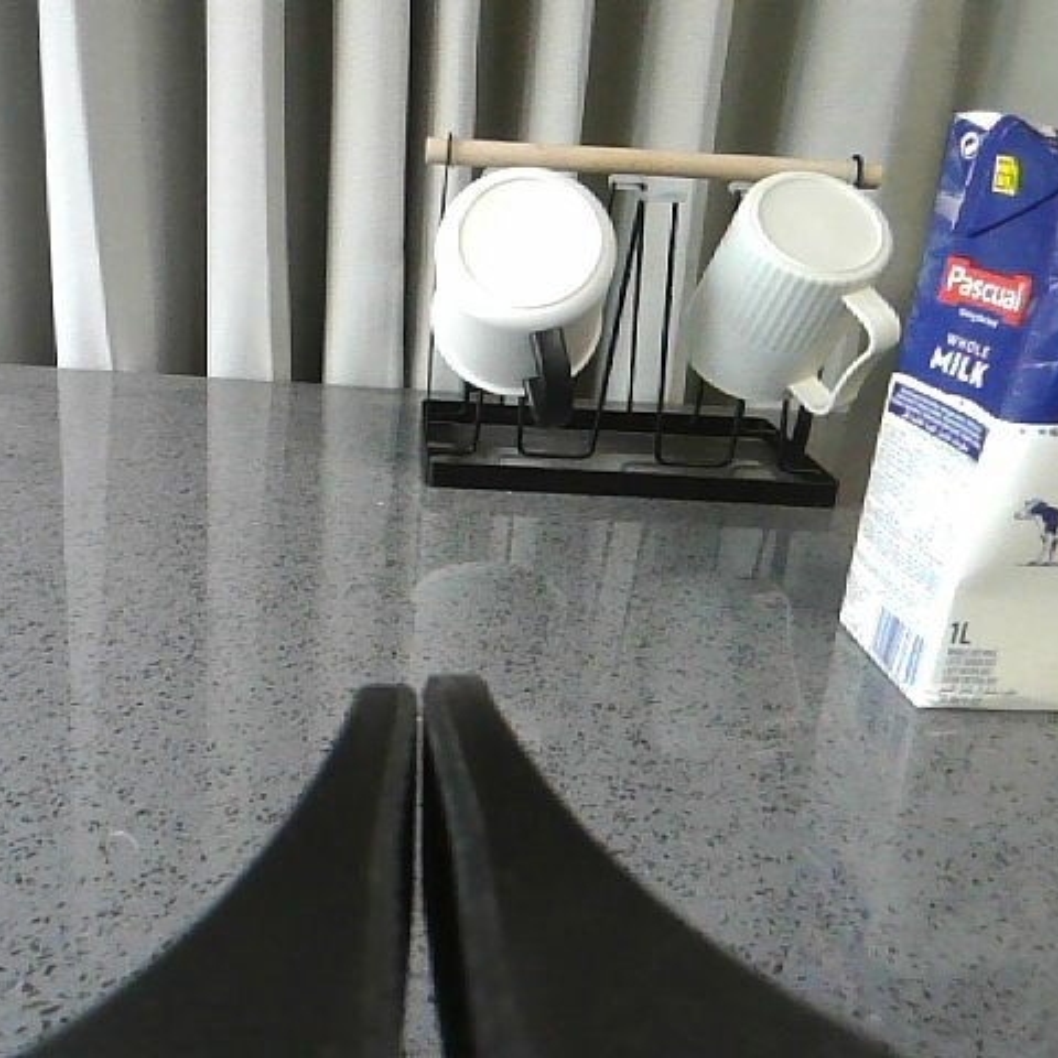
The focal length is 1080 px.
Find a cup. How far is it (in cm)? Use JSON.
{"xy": [801, 254], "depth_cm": 52.2}
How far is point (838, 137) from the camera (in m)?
0.715
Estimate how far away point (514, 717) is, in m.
0.374
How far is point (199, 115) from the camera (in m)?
0.747
